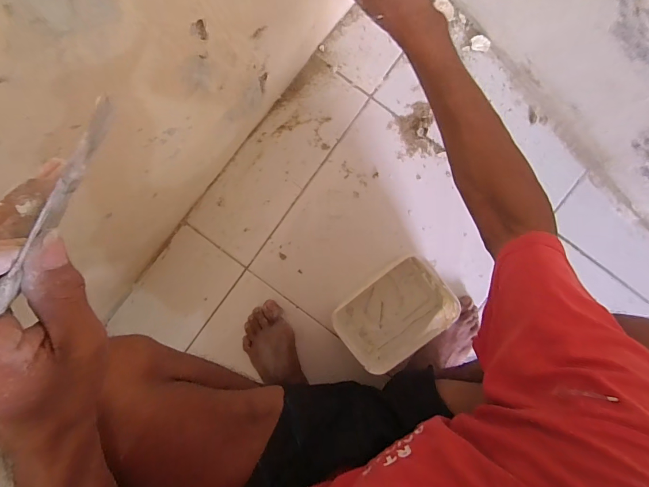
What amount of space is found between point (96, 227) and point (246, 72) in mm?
297

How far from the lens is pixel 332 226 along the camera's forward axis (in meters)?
0.658

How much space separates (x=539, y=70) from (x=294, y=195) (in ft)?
1.569

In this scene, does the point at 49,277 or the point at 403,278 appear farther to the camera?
the point at 403,278

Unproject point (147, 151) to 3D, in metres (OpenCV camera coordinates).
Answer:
(-0.223, -0.115, 0.429)

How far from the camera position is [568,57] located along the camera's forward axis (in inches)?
20.58

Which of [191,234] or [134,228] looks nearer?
[134,228]

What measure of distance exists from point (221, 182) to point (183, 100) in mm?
258

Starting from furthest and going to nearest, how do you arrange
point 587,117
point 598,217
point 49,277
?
point 598,217 → point 587,117 → point 49,277

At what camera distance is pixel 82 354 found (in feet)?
0.580

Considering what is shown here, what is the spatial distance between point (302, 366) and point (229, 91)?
0.496 meters

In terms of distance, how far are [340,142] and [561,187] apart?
42.9 centimetres

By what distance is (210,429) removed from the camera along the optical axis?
34.8cm

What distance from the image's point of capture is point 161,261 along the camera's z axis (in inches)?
26.87

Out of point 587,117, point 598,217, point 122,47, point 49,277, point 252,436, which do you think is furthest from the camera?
point 598,217

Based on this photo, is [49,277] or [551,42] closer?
[49,277]

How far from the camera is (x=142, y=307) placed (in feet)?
2.266

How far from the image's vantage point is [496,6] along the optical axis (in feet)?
1.853

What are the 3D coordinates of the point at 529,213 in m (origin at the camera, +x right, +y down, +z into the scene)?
(0.202, -0.030, 0.337)

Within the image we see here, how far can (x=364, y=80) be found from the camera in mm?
634

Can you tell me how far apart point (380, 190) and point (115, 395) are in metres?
0.517

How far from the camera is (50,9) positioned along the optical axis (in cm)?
23.0

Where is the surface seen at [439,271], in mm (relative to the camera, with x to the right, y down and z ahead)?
(219, 54, 650)
